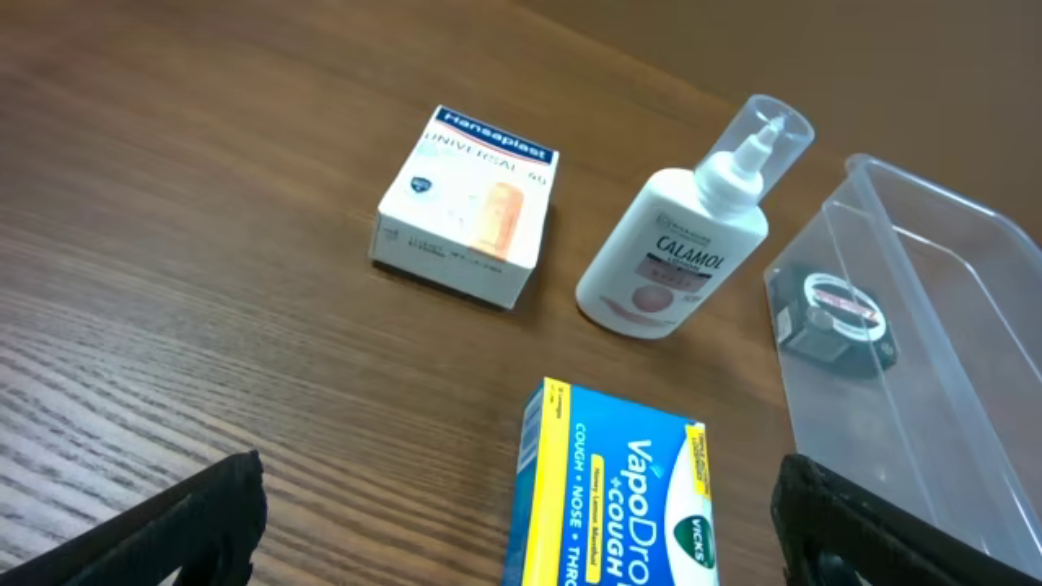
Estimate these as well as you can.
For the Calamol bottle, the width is 60 mm.
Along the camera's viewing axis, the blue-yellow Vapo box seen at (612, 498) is 204 mm out.
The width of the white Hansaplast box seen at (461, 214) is 78 mm.
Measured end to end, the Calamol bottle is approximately 140 mm.
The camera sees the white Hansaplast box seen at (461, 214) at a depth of 263 mm.
